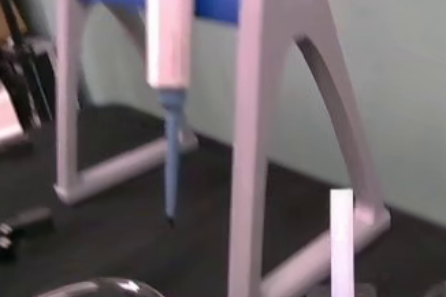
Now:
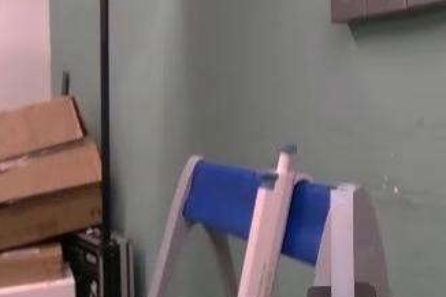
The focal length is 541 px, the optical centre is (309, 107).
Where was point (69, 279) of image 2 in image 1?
[2, 94]
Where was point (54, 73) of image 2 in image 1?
out of view
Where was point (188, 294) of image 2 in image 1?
[132, 90]
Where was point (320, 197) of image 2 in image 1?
out of view
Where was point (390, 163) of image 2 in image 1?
out of view
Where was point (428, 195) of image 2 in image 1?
out of view
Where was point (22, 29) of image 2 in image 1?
out of view
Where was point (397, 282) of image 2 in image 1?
[346, 44]
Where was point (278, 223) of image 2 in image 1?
out of view
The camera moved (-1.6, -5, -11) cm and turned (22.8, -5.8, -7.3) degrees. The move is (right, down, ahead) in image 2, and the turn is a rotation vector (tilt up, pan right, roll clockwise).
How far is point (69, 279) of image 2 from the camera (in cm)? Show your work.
Same point in image 1: (2, 94)
Lens distortion: small
Without the rotation = (2, 94) rotated by (-22.8, 5.8, 7.3) degrees = (46, 276)
Shift in x = 46 - 69 = -23 px
Pixels from centre = 46 - 309 = -263 px
Depth = (focal length · move right - pixels from centre · move ahead) / shift = (541 · (-1.6) - (-263) · (-11)) / (-23) = (-865.6 - 2893) / (-23) = -3758.6 / (-23) = 163.4 cm
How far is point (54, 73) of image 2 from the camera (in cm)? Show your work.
Same point in image 1: out of view, so can't triangulate
Depth by eye ≈ 247.9 cm
